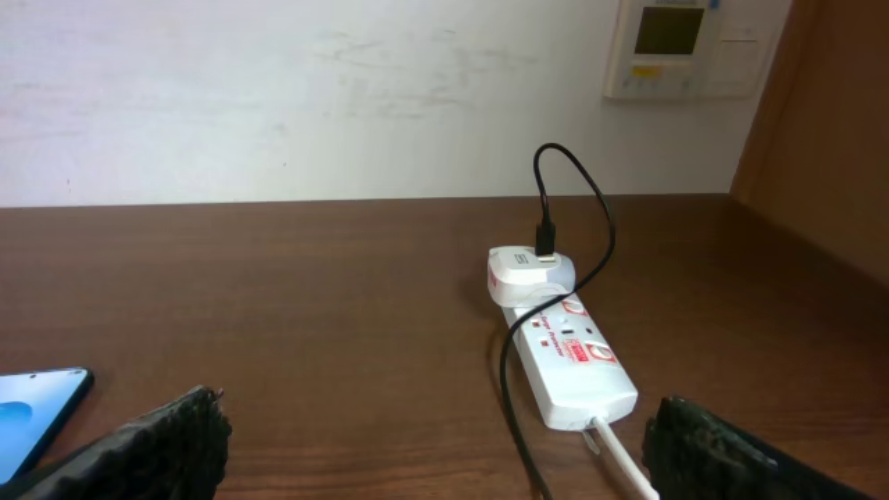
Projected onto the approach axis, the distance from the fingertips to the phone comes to fifteen centimetres.
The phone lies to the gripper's left.
